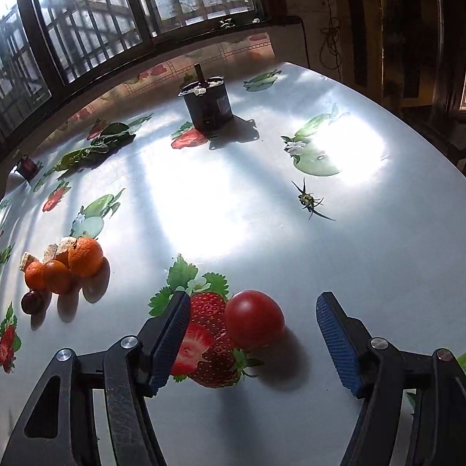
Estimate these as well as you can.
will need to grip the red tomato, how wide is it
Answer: 2.9 centimetres.
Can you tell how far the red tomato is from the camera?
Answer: 10.6 centimetres.
